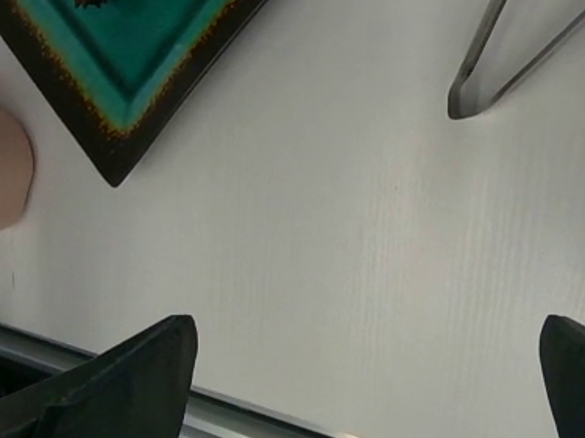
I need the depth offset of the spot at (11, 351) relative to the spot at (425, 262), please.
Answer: About 0.206 m further away.
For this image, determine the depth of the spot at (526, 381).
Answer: The depth is 0.333 m.
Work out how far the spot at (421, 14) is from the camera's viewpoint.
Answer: Somewhere near 0.334 m.
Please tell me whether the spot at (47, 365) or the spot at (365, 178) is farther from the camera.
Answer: The spot at (47, 365) is further.
